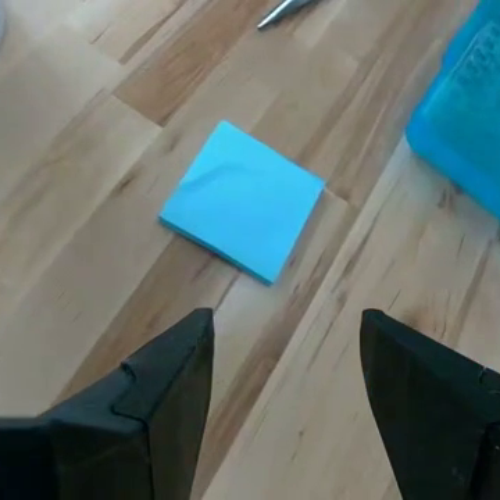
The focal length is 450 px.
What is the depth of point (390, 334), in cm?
9.0
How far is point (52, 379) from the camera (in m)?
0.227
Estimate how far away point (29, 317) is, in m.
0.232
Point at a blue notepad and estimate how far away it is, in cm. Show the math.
Position in the image: (240, 206)
Endpoints: (189, 170), (299, 232)
Size in the image = √((299 − 189)² + (232 − 170)²) = 126 px
True size ≈ 7.6 cm
Depth = focal length × true size ÷ size in the image = 450 × 7.6 ÷ 126 = 27.1 cm
